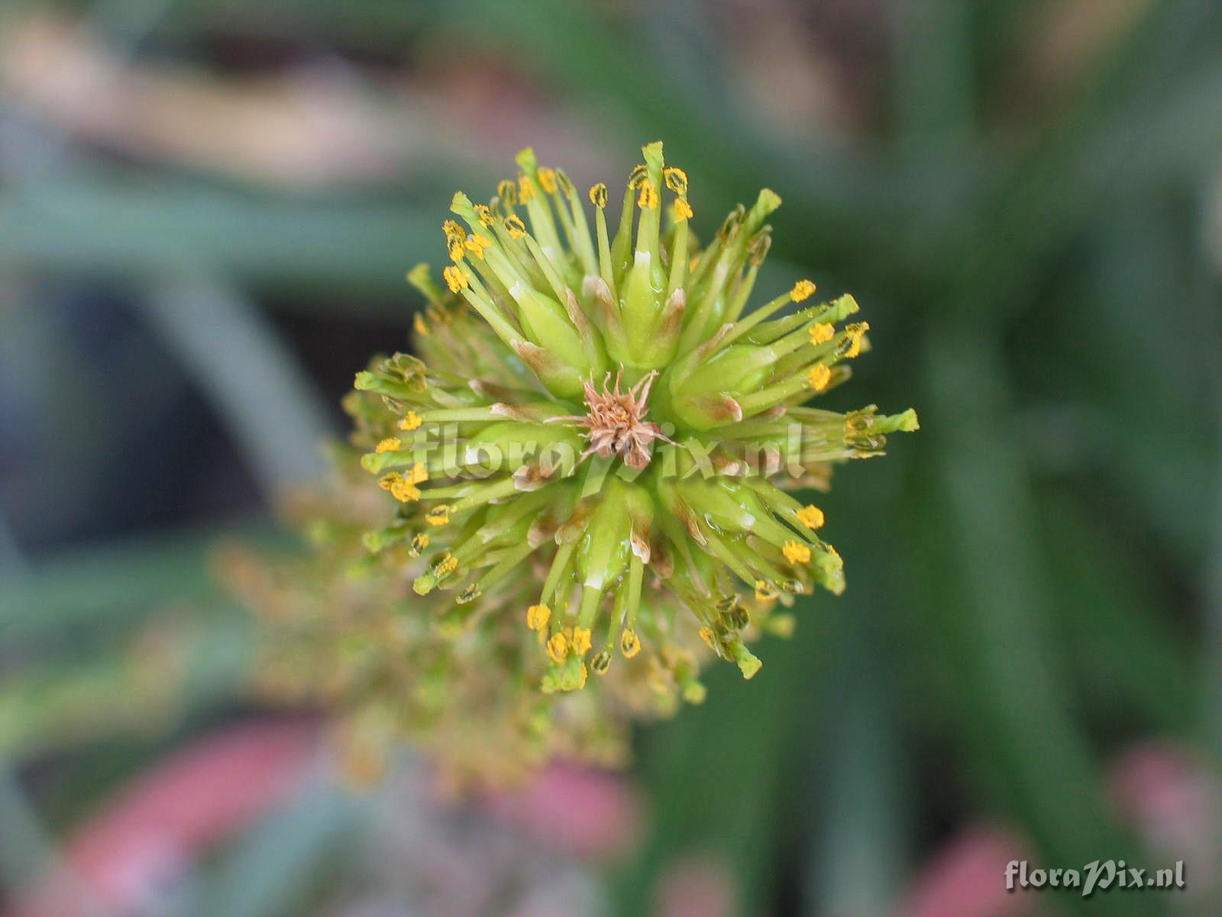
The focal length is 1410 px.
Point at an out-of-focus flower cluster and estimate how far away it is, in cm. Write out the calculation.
Position in the image: (572, 476)
Edge pixels: (362, 730), (777, 197)
Apparent size = √((777 - 362)² + (730 - 197)²) = 676 px
Real size ≈ 5.0 cm
Depth = focal length × real size / apparent size = 1410 × 5.0 / 676 = 10.4 cm
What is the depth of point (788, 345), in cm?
10.3
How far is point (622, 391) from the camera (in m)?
0.106
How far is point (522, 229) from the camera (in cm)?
10.5
